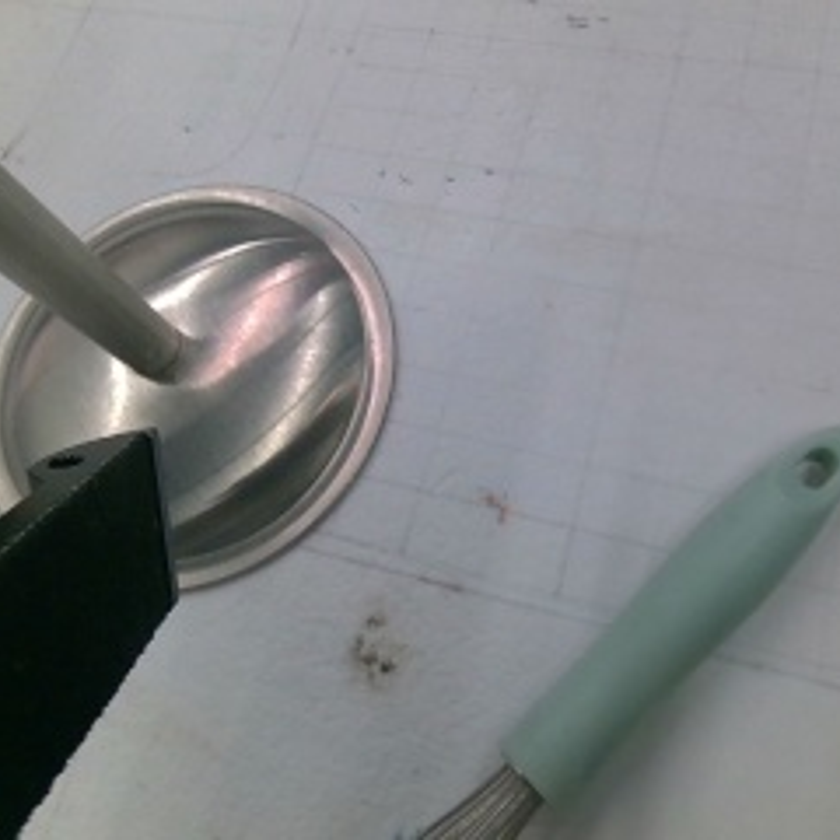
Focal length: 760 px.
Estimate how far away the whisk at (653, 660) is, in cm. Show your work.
Physical size ≈ 2.1 cm
Edge pixels: (613, 622), (678, 685)
Size in pixels = √((678 - 613)² + (685 - 622)²) = 91 px
Distance = focal length × physical size / size in pixels = 760 × 2.1 / 91 = 17.5 cm
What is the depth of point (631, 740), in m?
0.202
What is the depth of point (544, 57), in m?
0.284
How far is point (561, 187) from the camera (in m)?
0.264
